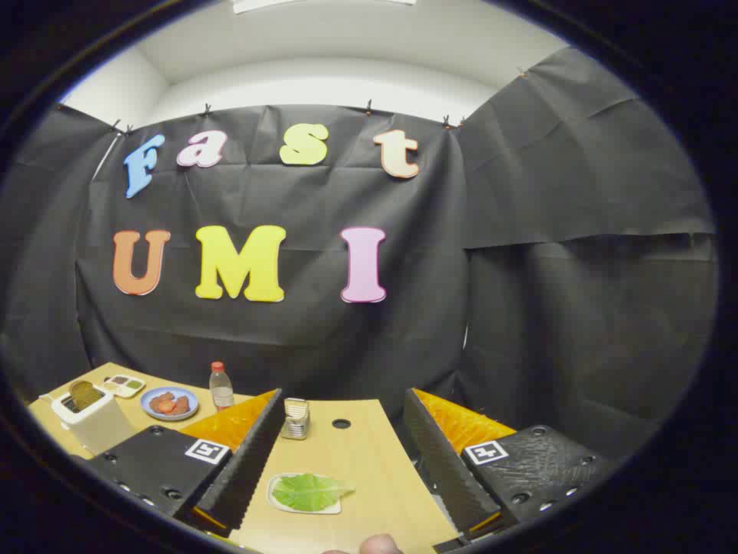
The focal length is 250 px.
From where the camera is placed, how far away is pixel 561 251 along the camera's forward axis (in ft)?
1.763

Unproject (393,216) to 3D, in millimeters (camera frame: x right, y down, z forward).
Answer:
(95, -265, 923)

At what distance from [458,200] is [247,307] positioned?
978 mm

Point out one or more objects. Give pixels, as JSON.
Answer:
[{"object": "worktop", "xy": [382, 492]}]

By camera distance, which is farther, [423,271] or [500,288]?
[423,271]

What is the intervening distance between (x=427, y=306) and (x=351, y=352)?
361mm

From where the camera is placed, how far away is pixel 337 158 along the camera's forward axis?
91.8 cm

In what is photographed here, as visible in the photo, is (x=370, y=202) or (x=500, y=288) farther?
(x=370, y=202)

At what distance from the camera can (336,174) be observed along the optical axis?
0.914 meters

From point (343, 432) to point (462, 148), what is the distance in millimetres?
1344

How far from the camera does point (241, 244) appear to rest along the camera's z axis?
2.753ft

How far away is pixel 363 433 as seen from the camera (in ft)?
1.835

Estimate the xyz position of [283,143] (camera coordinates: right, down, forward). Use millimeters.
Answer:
(-351, -656, 861)

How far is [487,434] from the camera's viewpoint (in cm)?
7.8

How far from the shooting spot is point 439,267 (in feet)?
3.096

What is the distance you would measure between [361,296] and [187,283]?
698 millimetres

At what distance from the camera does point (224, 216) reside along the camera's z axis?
2.683ft

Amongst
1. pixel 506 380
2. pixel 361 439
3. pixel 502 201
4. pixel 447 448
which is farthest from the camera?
pixel 502 201
